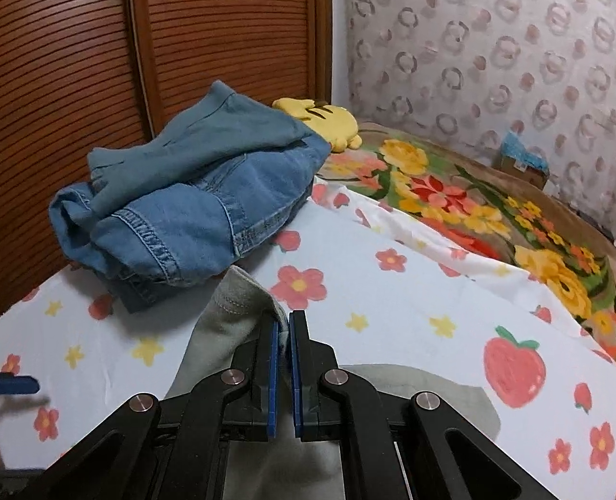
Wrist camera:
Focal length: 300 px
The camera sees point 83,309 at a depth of 235mm.
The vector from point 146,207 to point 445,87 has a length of 1931mm.
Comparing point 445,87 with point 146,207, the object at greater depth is point 445,87.
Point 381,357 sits 220mm from the camera.
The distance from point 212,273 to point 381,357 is 145mm.
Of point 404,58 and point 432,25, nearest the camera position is point 432,25.
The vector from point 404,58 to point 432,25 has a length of 320mm.
